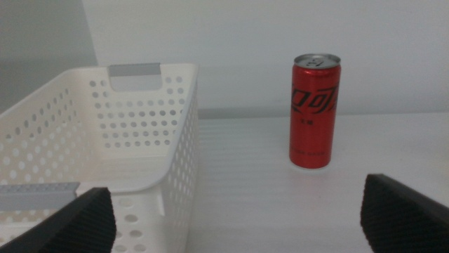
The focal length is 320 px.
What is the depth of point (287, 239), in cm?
34.6
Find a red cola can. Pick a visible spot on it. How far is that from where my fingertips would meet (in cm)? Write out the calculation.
Where the fingertips would meet: at (237, 204), depth ≈ 11.9 cm
Red cola can: at (317, 69), depth ≈ 36.4 cm
Ahead = object depth - fingertip depth = 36.4 - 11.9 = 24.5 cm
Right of the fingertips ≈ 9.9 cm
Down from the fingertips ≈ -9.6 cm
Total distance = √(ahead² + right² + down²) = √(24.5² + 9.9² + (-9.6)²) = 28.1 cm
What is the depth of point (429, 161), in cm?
44.3
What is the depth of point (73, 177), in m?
0.417
